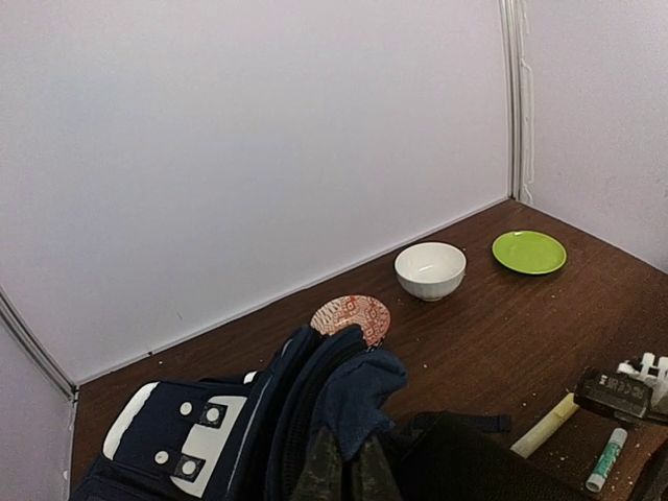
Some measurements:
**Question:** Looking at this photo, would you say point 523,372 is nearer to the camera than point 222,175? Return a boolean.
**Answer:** True

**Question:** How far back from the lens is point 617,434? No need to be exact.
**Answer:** 292 millimetres

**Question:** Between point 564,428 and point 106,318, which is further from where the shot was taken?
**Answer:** Point 106,318

